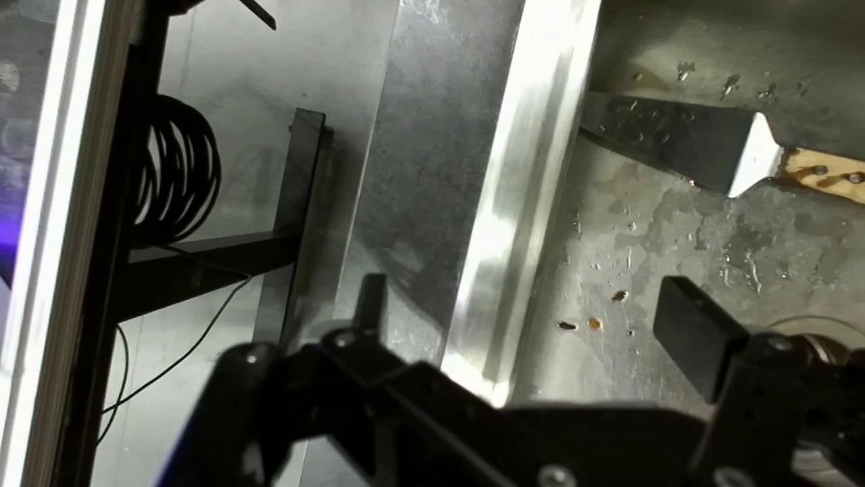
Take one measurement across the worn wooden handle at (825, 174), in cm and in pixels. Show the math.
Actual size ≈ 2.4 cm
Opposite edges: (821, 191), (832, 155)
Size in the image = √((832 − 821)² + (191 − 155)²) = 38 px
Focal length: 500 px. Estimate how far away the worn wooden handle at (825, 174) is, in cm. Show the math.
Depth = focal length × actual size / size in the image = 500 × 2.4 / 38 = 31.6 cm
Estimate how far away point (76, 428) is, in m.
0.326
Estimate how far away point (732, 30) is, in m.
0.334
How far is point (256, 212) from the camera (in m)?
1.128
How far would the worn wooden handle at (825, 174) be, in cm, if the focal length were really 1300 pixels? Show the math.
Depth = focal length × actual size / size in the image = 1300 × 2.4 / 38 = 82.1 cm
